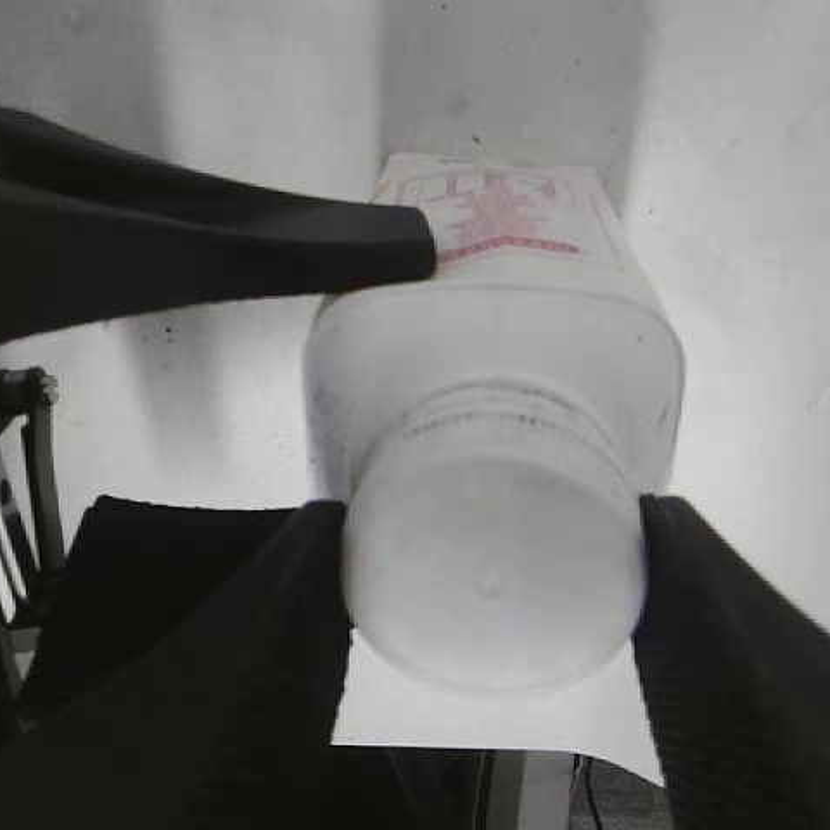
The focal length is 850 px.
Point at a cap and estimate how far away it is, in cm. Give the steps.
Pixel: (491, 580)
Edge pixels: (483, 383), (499, 690)
Size in the image = √((499 - 483)² + (690 - 383)²) = 307 px
Physical size ≈ 3.9 cm
Distance from the camera = focal length × physical size / size in the image = 850 × 3.9 / 307 = 10.8 cm
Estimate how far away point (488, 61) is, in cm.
18.5
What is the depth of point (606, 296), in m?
0.122
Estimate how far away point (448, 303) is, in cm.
11.9
